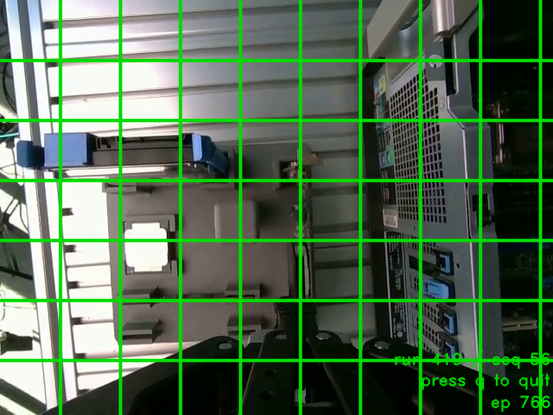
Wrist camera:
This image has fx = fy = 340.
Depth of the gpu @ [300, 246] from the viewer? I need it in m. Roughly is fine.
about 0.30 m

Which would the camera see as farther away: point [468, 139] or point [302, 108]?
point [302, 108]

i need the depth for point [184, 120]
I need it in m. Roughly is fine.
about 0.37 m

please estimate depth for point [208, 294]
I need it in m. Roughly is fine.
about 0.35 m

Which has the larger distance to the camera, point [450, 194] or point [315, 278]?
point [315, 278]

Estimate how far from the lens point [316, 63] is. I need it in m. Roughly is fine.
about 0.36 m

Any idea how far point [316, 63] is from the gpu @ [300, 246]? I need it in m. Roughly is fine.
about 0.20 m

